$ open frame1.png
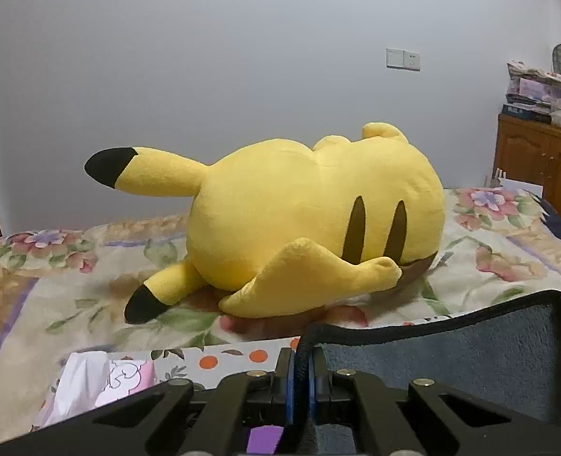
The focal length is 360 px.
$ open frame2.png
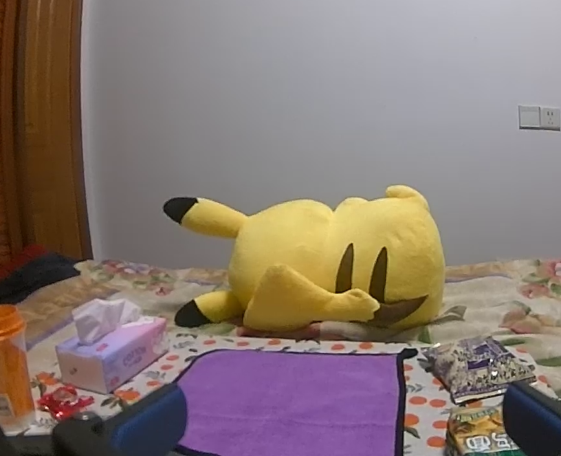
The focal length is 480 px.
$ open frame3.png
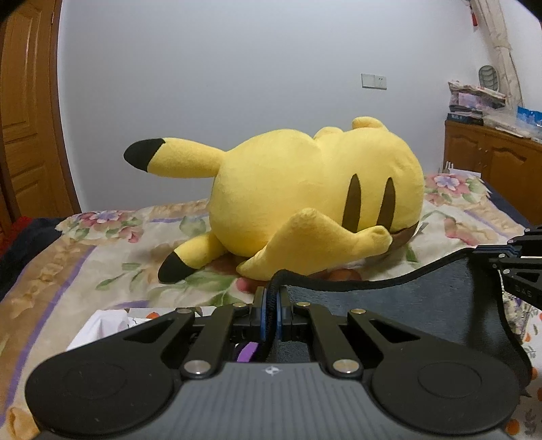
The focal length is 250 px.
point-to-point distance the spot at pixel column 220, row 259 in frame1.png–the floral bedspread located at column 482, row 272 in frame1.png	45.1 centimeters.
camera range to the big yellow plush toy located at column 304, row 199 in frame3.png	35.0 centimeters.
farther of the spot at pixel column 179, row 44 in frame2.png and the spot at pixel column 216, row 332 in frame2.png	The spot at pixel column 179, row 44 in frame2.png.
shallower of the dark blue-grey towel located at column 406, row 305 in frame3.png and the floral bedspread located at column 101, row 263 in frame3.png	The dark blue-grey towel.
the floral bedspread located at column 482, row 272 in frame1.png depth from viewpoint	55.6 centimeters.
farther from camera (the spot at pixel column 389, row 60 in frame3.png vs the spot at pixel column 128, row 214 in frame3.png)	The spot at pixel column 389, row 60 in frame3.png.
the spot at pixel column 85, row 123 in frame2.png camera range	213.3 centimeters.
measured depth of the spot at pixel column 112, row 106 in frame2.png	208.1 centimeters.
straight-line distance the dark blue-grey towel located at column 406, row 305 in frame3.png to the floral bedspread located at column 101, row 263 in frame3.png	53.4 centimeters.
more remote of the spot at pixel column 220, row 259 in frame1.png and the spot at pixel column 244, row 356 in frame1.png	The spot at pixel column 220, row 259 in frame1.png.
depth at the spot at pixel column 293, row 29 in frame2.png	182.3 centimeters.
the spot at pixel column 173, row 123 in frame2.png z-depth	201.0 centimeters.
